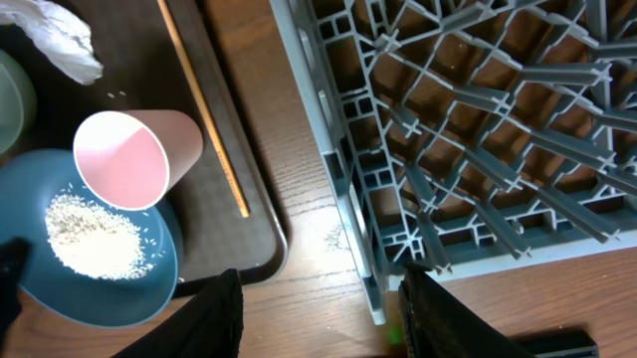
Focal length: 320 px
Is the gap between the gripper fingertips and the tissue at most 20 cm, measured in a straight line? No
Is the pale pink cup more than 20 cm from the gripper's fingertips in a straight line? Yes
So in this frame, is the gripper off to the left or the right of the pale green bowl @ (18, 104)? Right
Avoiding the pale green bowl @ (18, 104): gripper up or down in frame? Down
